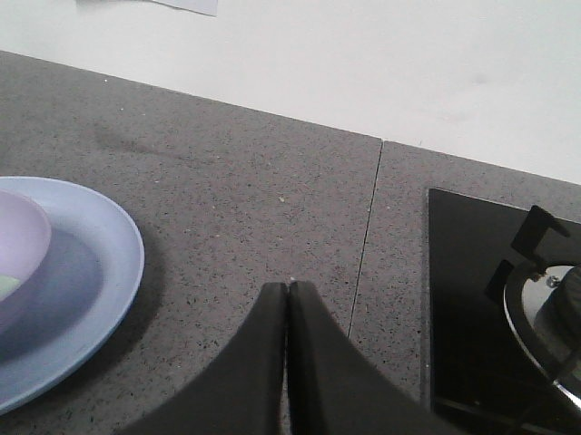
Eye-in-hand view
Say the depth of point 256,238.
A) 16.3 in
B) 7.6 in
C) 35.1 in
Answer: A
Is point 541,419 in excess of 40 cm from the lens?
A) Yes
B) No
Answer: B
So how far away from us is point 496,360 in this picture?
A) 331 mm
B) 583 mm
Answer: A
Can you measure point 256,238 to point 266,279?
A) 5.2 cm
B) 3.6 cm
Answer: A
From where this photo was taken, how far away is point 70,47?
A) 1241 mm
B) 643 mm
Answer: B
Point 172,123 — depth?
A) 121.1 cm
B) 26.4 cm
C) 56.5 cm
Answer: C
